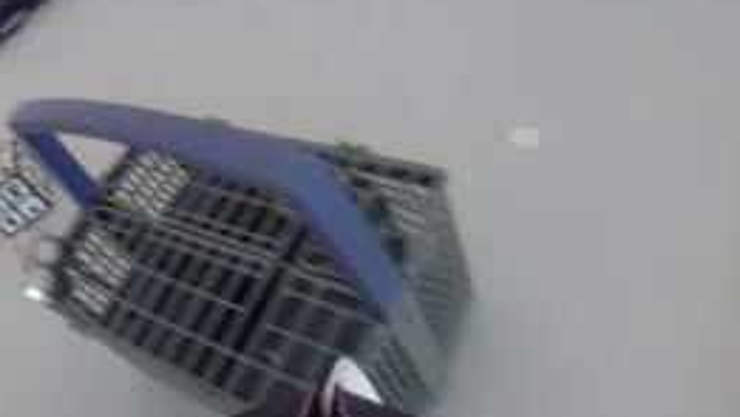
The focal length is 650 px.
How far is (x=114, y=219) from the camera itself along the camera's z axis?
1.206ft

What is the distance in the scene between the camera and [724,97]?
0.435 meters

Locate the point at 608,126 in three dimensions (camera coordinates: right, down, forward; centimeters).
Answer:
(17.6, -6.1, 45.3)

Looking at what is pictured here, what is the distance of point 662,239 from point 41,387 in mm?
481

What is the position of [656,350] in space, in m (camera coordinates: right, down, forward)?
(0.170, 0.082, 0.348)

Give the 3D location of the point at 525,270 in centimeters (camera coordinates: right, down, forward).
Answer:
(10.1, 4.0, 40.6)

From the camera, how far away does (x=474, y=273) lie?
0.416m

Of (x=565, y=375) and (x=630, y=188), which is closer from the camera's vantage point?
(x=565, y=375)

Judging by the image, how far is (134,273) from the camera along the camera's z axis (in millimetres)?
340

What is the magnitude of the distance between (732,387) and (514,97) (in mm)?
273

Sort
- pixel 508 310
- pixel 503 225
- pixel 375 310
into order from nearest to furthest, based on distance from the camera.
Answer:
pixel 375 310 < pixel 508 310 < pixel 503 225

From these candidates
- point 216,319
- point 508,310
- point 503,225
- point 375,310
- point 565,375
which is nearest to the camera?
point 375,310

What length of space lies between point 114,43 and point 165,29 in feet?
0.265

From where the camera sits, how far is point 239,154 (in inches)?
9.13

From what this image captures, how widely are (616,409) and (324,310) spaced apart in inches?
7.15

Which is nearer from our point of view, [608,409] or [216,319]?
[216,319]

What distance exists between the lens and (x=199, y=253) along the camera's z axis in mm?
331

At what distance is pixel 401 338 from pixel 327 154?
0.369 ft

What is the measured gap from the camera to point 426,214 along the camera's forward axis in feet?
1.003

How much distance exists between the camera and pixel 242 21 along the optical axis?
675mm

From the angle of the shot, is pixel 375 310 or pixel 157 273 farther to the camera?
pixel 157 273

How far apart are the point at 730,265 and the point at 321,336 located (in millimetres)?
263

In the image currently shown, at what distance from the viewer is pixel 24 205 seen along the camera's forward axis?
1.876ft
